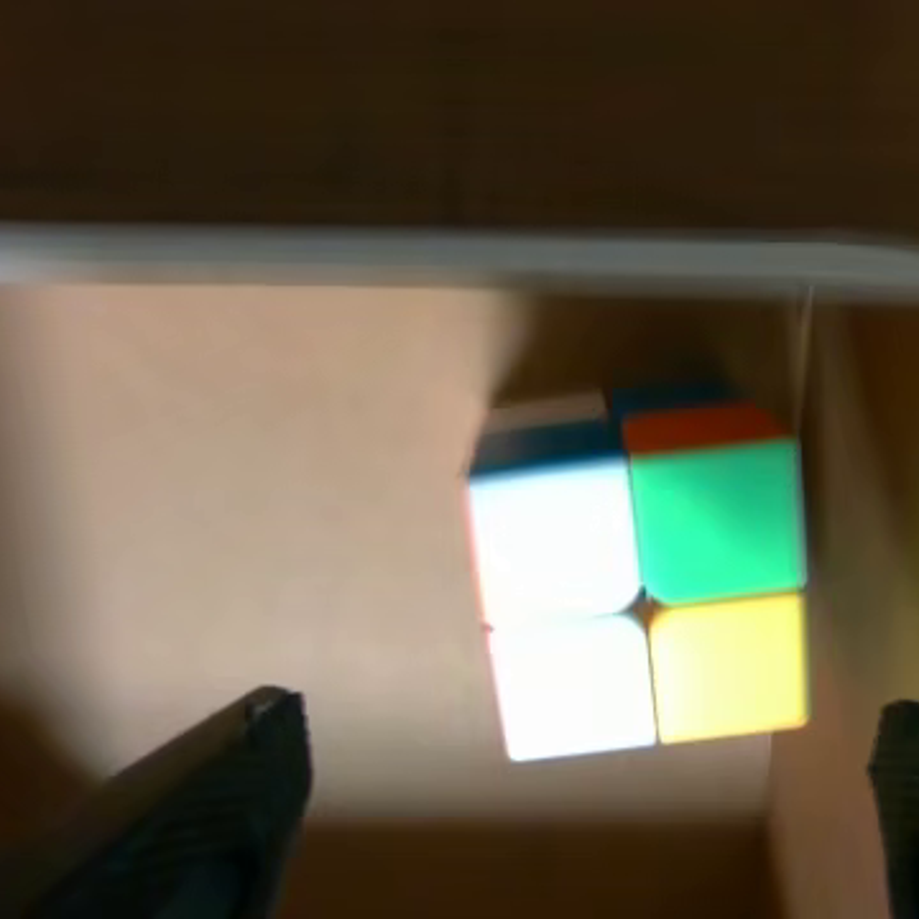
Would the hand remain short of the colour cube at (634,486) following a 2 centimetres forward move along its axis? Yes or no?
yes

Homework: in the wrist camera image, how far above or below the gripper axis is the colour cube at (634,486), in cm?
1.5 centimetres up

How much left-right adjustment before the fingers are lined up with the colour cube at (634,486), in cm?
0.7 centimetres to the right

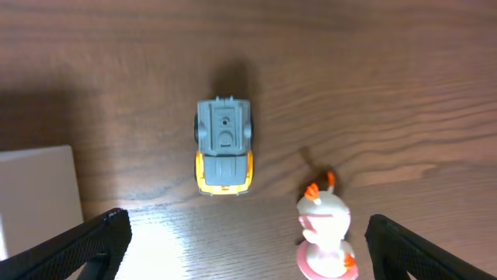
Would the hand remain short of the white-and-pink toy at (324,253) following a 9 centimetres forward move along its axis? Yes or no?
yes

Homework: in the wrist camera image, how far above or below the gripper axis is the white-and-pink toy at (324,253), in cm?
15.9 centimetres down

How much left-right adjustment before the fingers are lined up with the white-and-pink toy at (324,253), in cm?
8.6 centimetres to the right

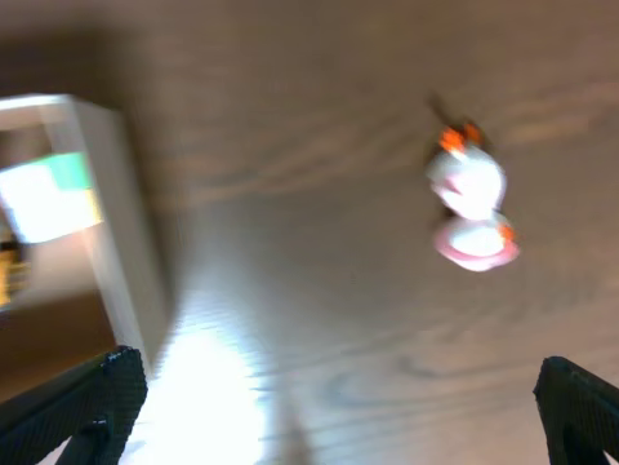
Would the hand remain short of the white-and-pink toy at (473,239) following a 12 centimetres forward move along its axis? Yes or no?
yes

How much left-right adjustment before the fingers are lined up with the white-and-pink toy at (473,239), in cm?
11.5 centimetres to the right

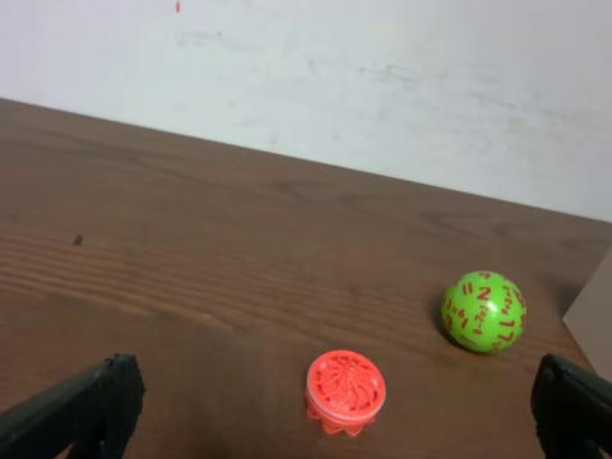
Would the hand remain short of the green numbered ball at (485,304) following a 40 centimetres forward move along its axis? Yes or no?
no

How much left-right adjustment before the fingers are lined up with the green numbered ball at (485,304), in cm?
11.8 centimetres to the right

